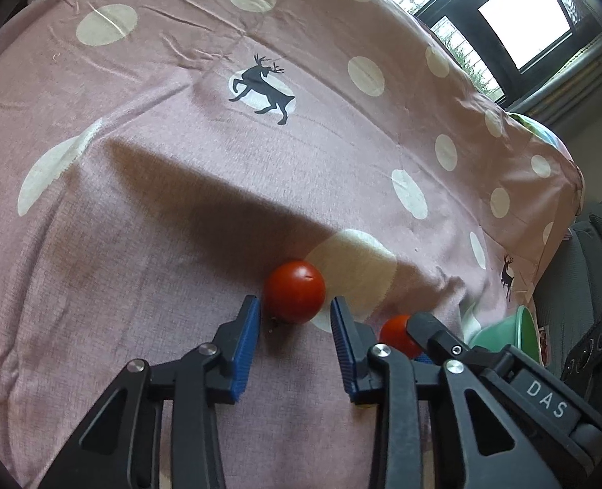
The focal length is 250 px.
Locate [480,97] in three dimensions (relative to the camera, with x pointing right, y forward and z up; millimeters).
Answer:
(391, 356, 319)

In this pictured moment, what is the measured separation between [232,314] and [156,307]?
0.04 m

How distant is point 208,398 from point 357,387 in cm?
4.6

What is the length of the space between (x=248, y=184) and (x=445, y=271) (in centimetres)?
16.6

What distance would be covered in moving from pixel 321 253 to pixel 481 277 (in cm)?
28.3

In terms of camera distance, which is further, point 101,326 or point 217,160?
point 217,160

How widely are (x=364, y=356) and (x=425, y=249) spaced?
0.589 ft

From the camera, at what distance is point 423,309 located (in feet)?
0.55

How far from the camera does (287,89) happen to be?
0.20 m

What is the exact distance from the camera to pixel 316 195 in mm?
142

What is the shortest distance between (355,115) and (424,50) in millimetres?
238

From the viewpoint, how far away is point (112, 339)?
0.07 m

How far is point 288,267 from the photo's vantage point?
4.65 inches

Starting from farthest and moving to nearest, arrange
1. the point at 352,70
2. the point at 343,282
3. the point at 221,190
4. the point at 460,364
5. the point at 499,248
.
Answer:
the point at 499,248 → the point at 352,70 → the point at 343,282 → the point at 221,190 → the point at 460,364

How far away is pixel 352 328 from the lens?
95 mm

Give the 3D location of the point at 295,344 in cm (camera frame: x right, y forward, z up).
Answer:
(-0.3, 12.4, -5.3)

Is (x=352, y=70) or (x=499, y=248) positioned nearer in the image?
(x=352, y=70)

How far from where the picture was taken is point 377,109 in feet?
0.92

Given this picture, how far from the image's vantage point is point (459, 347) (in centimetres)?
8.9

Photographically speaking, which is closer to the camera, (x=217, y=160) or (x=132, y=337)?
(x=132, y=337)

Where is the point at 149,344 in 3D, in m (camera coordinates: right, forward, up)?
(-0.065, 0.085, -0.043)

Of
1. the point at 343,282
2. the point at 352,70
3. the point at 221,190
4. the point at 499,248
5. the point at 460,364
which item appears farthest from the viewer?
the point at 499,248

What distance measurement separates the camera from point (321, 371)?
12.4 cm
